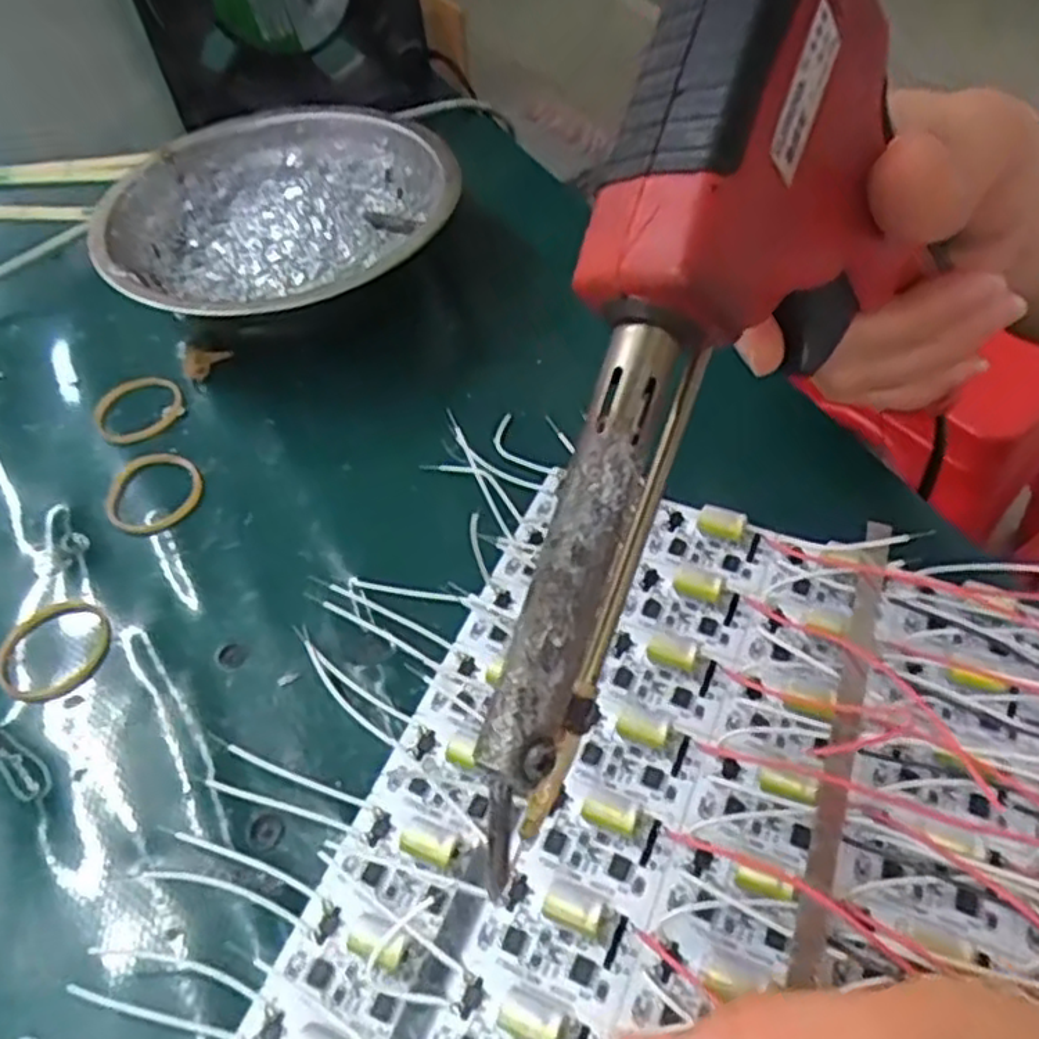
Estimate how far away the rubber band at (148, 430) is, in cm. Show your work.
Opposite edges: (94, 411), (185, 411)
Actual size ≈ 3.2 cm
Size in the image = 185 − 94 = 91 px
Focal length ≈ 860 px
Depth = focal length × actual size / size in the image = 860 × 3.2 / 91 = 30.2 cm
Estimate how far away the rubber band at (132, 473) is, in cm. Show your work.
Opposite edges: (107, 494), (203, 493)
Actual size ≈ 3.1 cm
Size in the image = √((203 − 107)² + (494 − 493)²) = 96 px
Depth = focal length × actual size / size in the image = 860 × 3.1 / 96 = 27.8 cm
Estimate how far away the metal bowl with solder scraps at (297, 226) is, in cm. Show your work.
Opposite edges: (88, 238), (462, 185)
Actual size ≈ 14.0 cm
Size in the image = √((462 − 88)² + (238 − 185)²) = 378 px
Depth = focal length × actual size / size in the image = 860 × 14.0 / 378 = 31.9 cm
